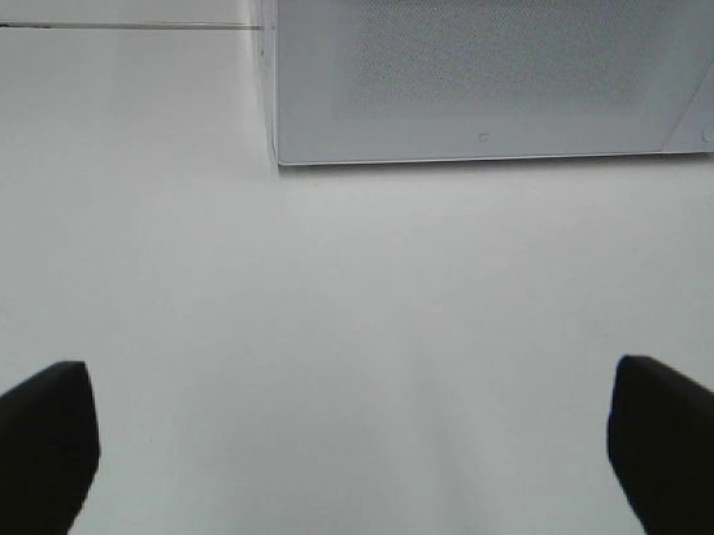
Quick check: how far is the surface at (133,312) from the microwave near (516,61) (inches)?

12.9 inches

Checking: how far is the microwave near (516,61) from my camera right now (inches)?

18.6 inches

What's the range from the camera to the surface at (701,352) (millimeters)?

449 millimeters

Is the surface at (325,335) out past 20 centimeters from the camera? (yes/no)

Yes

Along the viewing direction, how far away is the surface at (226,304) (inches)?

17.5 inches

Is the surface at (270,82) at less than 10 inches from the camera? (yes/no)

No

